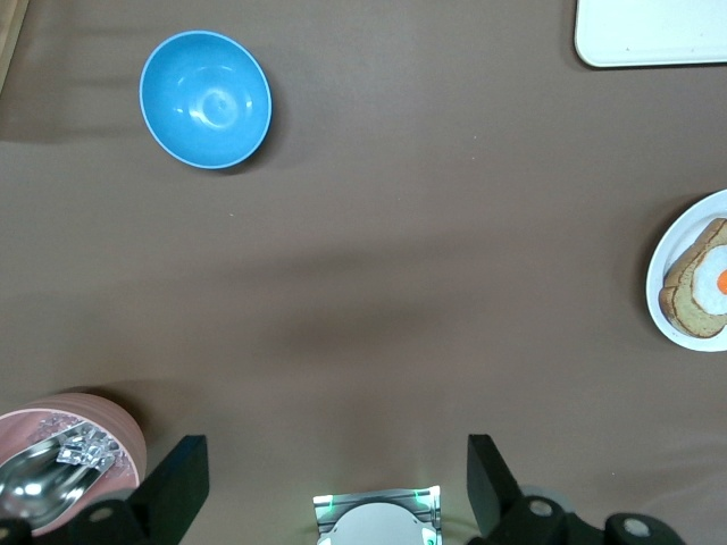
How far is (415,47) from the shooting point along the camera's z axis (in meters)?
0.500

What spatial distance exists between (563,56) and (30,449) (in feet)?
2.733

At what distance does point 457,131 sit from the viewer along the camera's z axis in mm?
528

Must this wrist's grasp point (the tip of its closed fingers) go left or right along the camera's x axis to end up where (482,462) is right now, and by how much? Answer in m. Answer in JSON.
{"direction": "right", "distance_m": 0.044}

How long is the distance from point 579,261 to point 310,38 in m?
0.436

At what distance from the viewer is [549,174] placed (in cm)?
54.9

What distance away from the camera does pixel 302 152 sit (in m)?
0.526

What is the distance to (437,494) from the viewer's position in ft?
2.226

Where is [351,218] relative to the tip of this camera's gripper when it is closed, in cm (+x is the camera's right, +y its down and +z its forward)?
(-0.9, -13.6, 38.7)

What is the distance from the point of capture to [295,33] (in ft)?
1.608

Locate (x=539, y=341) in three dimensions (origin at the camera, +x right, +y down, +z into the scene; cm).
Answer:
(24.0, 8.9, 61.3)

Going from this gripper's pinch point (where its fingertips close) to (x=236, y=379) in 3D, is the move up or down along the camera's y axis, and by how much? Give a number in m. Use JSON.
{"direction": "down", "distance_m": 0.079}

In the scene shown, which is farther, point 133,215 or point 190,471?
point 133,215

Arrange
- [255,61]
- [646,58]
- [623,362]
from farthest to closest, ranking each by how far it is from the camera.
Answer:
[623,362], [646,58], [255,61]

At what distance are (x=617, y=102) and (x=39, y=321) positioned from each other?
780 millimetres

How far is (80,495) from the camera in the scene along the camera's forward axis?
58.2 cm

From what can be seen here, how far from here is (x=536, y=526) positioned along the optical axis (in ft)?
0.318

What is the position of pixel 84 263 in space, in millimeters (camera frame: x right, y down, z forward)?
(-356, -17, 550)

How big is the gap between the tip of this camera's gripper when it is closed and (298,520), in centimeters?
61.1

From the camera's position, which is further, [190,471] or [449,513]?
[449,513]

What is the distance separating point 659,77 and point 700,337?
1.092 feet

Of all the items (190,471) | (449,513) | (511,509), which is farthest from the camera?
(449,513)

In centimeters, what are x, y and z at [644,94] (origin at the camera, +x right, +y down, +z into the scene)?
(33.7, -22.2, 52.9)

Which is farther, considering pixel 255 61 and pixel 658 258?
pixel 658 258

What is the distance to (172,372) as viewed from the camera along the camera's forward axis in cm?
59.7

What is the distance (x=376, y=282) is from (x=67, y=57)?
0.436 m

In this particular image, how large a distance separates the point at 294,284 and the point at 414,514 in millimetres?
417
